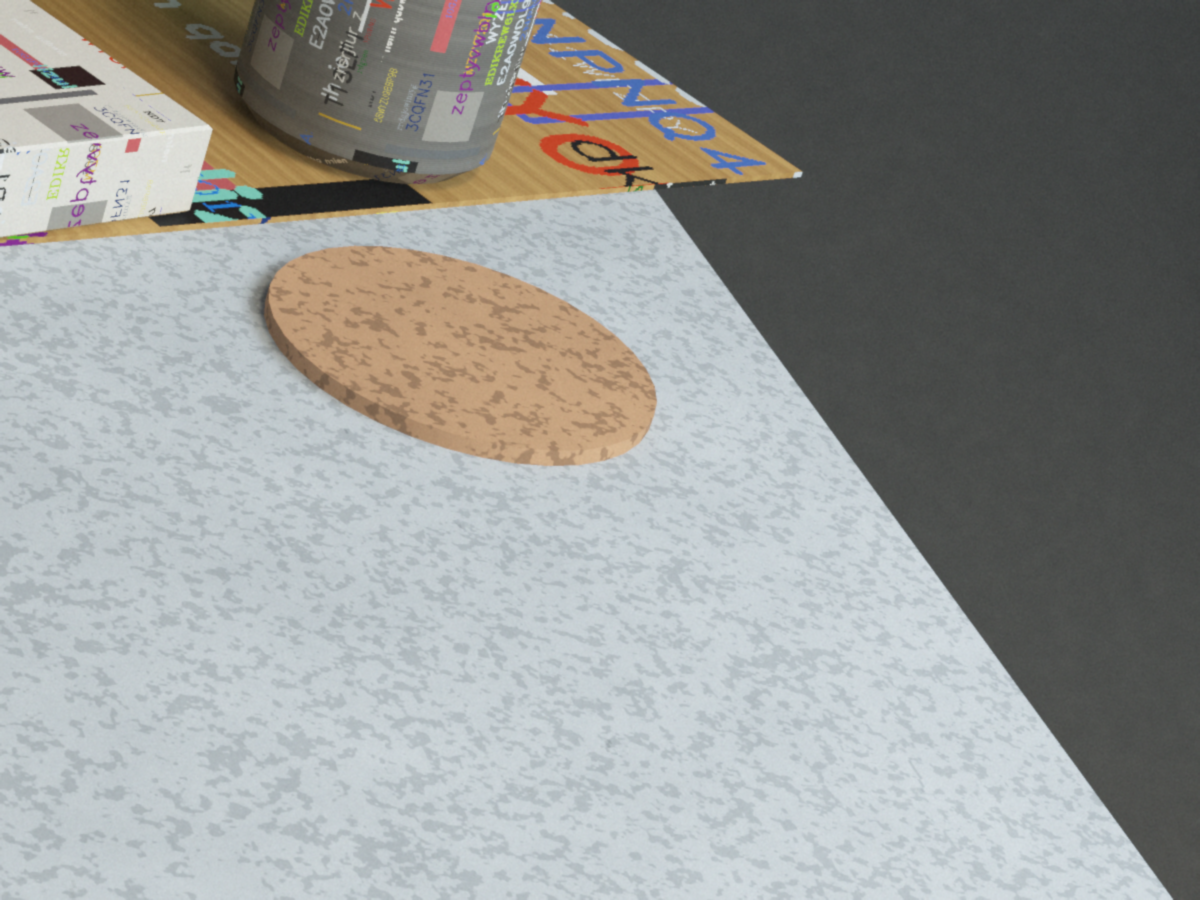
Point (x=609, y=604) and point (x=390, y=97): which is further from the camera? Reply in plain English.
Point (x=390, y=97) is further away.
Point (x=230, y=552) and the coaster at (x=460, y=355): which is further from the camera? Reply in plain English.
The coaster at (x=460, y=355) is further away.
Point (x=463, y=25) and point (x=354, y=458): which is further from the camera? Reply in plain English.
Point (x=463, y=25) is further away.
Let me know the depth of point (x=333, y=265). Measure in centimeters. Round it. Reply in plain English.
The depth is 77 centimetres.
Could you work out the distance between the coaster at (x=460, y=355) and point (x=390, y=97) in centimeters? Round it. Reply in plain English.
I get 9 centimetres.
